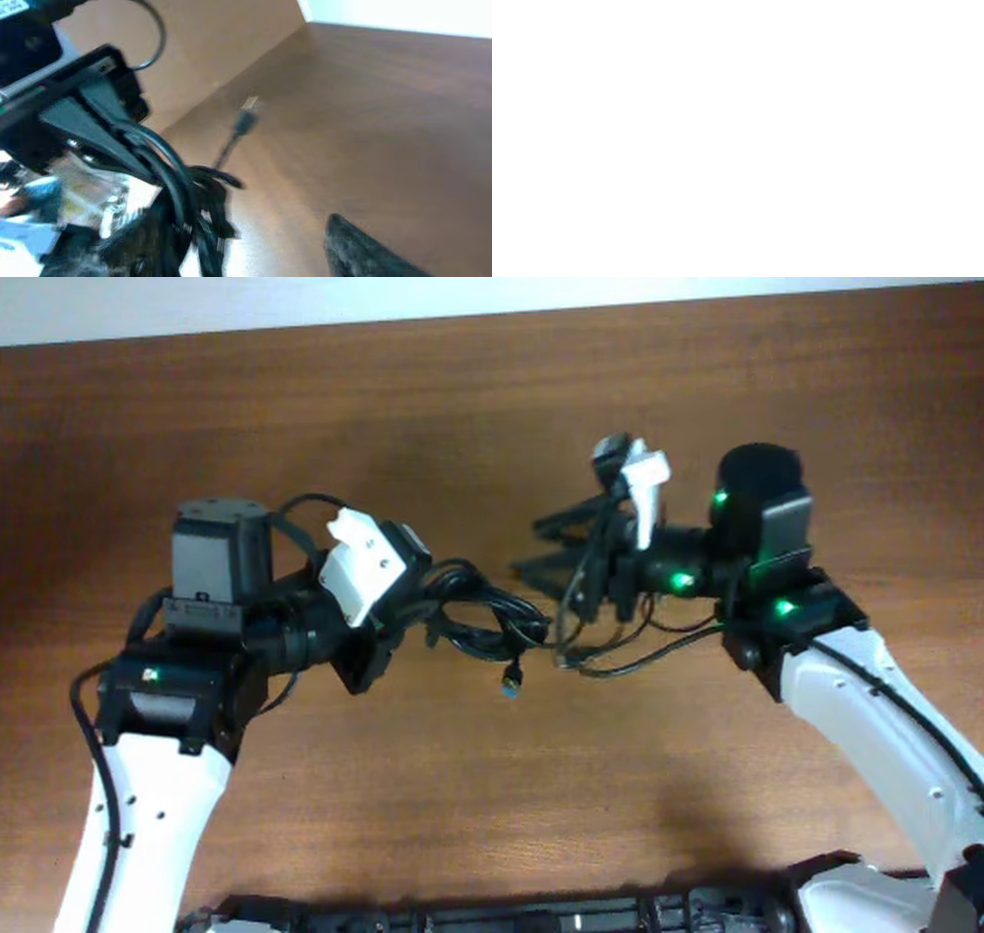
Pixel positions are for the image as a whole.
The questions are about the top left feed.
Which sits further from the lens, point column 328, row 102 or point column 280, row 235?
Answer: point column 328, row 102
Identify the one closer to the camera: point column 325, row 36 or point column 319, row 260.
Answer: point column 319, row 260
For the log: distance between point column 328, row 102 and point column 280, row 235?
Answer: 299 millimetres
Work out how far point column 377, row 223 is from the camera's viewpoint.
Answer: 313 millimetres
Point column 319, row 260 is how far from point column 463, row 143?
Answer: 245 millimetres
